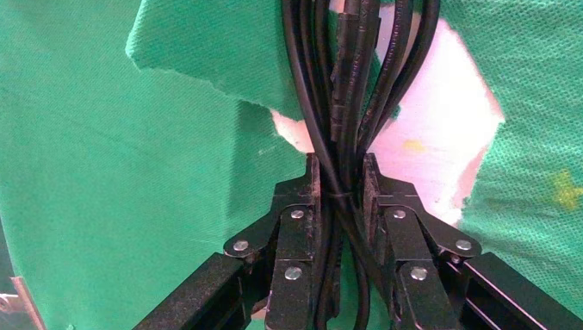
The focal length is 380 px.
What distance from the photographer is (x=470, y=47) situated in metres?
0.15

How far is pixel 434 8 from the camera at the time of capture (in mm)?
142

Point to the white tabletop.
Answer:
(436, 126)

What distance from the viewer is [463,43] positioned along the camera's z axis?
0.15m

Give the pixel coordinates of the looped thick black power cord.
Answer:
(345, 57)

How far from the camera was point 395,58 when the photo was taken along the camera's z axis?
146 millimetres
